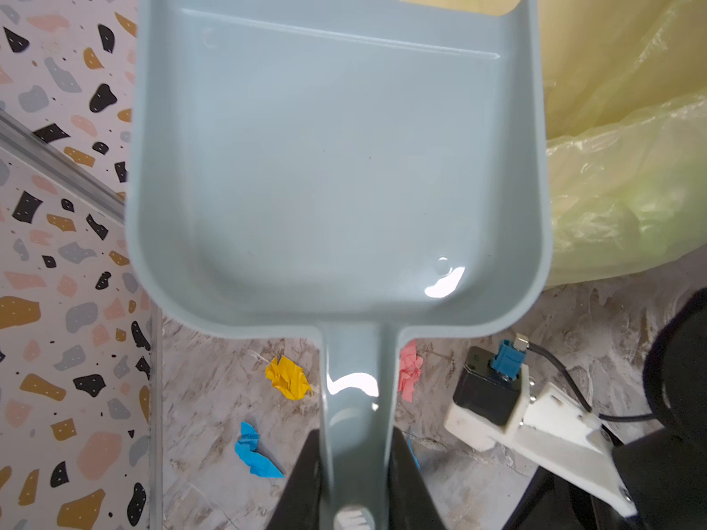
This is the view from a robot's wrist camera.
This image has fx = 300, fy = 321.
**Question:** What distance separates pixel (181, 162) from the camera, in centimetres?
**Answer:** 9.6 cm

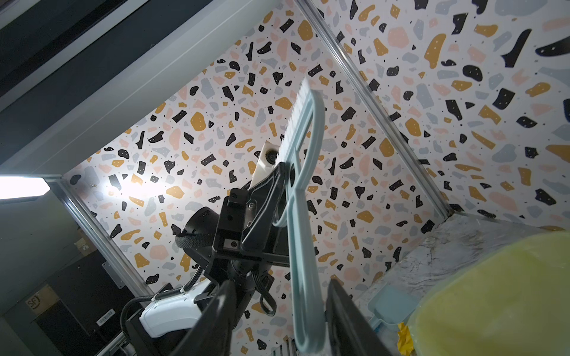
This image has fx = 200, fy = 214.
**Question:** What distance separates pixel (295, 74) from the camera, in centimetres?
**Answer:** 73.8 cm

